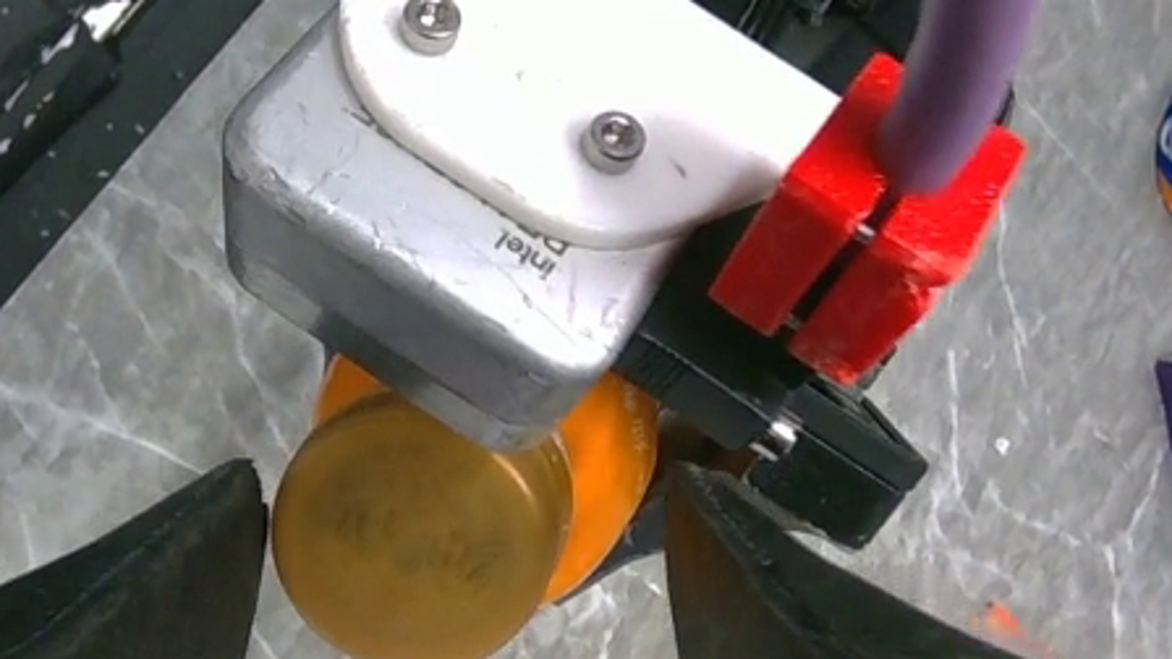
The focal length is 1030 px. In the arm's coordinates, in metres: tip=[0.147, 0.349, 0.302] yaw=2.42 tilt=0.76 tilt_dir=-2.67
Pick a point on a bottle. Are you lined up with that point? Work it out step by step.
Bottle: at (419, 542)
Spot straight below the gripper: (458, 487)
Offset right in the image: about -0.009 m
Offset up in the image: about -0.004 m
Image right, in the arm's axes = (cos(yaw), sin(yaw)) = (cos(2.42), sin(2.42)) = (-0.751, 0.661)
Image up, in the arm's axes = (-sin(yaw), cos(yaw)) = (-0.661, -0.751)
Move = offset right * image right + offset up * image up = -0.009 * (-0.751, 0.661) + (-0.004) * (-0.661, -0.751) = (0.009, -0.003) m
New position = tip + move = (0.147, 0.349) + (0.009, -0.003) = (0.156, 0.346) m
Distance to move = sqrt(0.009^2 + (-0.003)^2) = 0.009 m
Lined up (within 0.02 m)? 0.009 < 0.02, so yes
